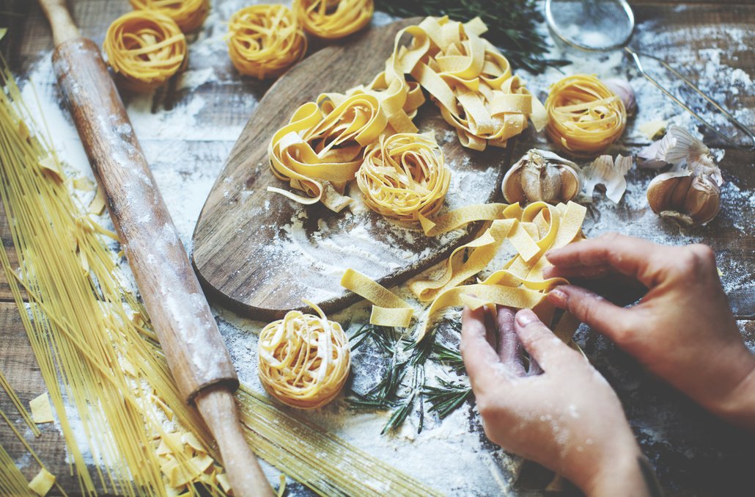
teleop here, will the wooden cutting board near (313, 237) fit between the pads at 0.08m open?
no

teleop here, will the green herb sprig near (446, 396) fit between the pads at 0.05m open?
yes

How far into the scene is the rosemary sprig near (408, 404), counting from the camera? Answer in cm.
roughly 57.7cm

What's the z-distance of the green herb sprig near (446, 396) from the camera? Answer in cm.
roughly 57.7cm

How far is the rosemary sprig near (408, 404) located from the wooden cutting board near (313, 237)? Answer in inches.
roughly 5.3in

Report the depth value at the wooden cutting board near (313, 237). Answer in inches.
roughly 24.3in

